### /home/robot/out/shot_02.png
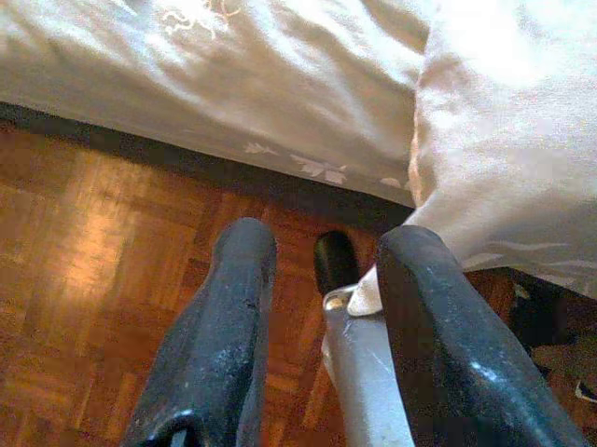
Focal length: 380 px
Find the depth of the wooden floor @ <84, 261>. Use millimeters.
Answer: 698 millimetres
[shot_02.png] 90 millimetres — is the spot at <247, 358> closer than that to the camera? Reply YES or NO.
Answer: YES
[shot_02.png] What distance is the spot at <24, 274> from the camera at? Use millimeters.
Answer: 705 millimetres
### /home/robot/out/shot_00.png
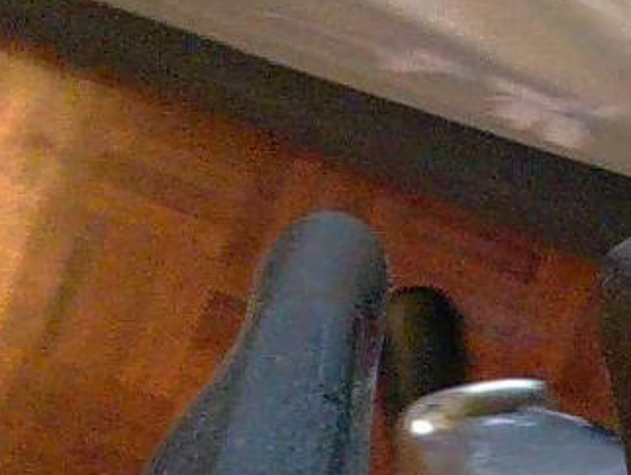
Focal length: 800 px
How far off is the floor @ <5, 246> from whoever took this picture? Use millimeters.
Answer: 706 millimetres
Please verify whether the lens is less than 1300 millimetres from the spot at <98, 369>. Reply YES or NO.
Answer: YES
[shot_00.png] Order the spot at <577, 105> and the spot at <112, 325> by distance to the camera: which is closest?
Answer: the spot at <577, 105>
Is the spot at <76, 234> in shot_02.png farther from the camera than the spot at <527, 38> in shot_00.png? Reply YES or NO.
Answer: YES
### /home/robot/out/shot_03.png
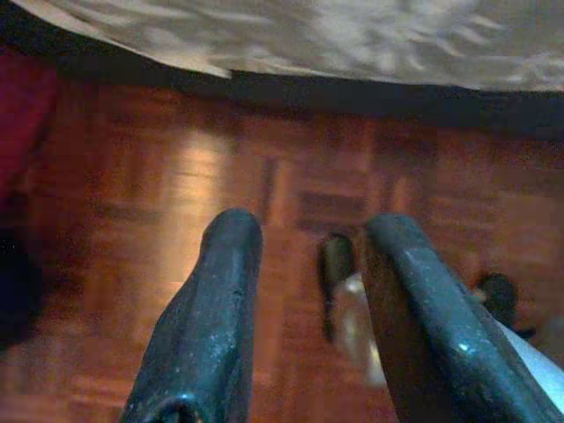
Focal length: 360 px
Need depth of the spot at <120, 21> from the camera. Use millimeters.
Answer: 407 millimetres
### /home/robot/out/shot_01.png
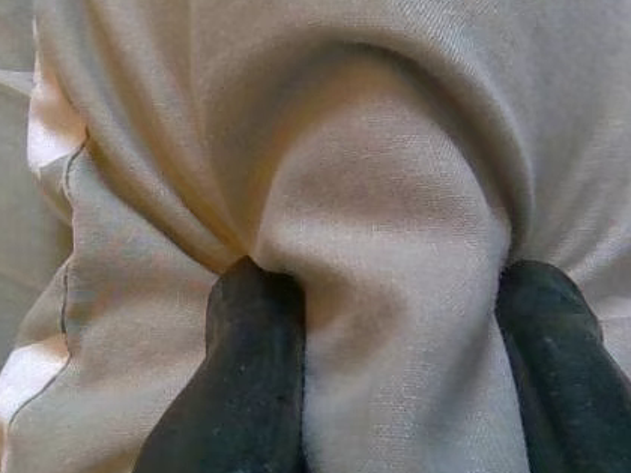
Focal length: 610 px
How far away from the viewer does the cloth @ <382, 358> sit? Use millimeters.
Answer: 62 millimetres
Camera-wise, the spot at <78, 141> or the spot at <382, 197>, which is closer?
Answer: the spot at <382, 197>
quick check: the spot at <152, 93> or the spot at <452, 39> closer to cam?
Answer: the spot at <452, 39>
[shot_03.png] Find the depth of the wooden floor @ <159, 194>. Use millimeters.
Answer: 674 millimetres
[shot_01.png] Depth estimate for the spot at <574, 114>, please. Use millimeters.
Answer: 88 millimetres
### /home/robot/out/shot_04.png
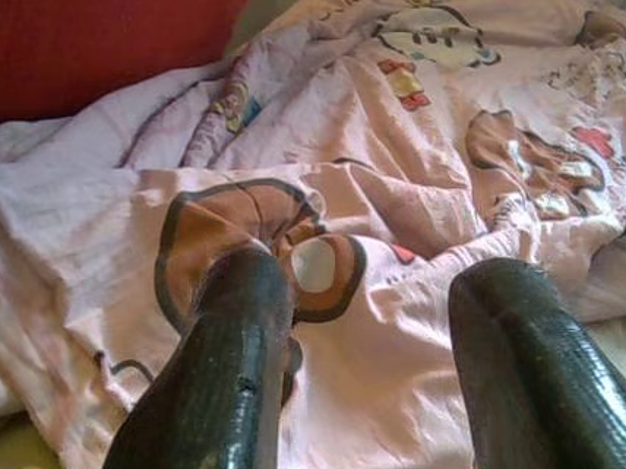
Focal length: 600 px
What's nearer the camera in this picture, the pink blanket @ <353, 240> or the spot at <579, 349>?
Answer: the spot at <579, 349>
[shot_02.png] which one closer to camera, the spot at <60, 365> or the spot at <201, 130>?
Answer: the spot at <201, 130>
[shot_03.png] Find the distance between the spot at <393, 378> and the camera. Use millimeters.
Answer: 76 millimetres
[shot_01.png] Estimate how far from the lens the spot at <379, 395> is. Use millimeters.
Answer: 61 millimetres
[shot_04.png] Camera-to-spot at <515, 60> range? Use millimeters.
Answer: 974 millimetres
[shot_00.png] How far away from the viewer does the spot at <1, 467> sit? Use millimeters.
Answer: 698 millimetres
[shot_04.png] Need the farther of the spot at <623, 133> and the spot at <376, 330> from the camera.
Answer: the spot at <623, 133>
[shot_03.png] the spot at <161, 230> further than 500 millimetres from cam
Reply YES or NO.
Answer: YES
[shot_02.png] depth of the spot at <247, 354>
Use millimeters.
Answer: 58 millimetres
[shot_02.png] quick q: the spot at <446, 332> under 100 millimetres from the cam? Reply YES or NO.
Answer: YES
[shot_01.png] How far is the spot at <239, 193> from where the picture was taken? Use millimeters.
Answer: 86 millimetres
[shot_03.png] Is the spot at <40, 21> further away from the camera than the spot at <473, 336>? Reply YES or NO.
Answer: YES
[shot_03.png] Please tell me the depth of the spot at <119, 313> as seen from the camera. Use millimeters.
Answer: 673 millimetres
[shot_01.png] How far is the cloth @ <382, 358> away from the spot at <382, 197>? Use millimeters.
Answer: 17 millimetres
